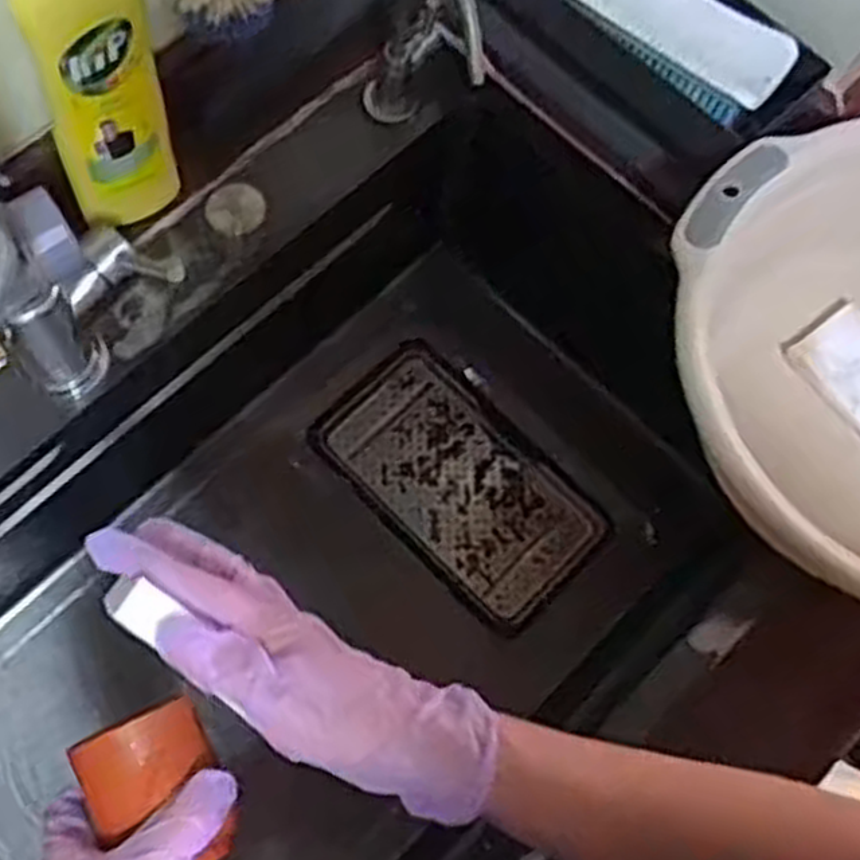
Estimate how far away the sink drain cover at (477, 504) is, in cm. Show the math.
Endpoints: (355, 383), (560, 587)
Physical size: about 23.9 cm
Size in pixels = sqrt((560 - 355)^2 + (587 - 383)^2) = 289 px
Focal length: about 1040 px
Depth = focal length * physical size / size in pixels = 1040 * 23.9 / 289 = 86.0 cm
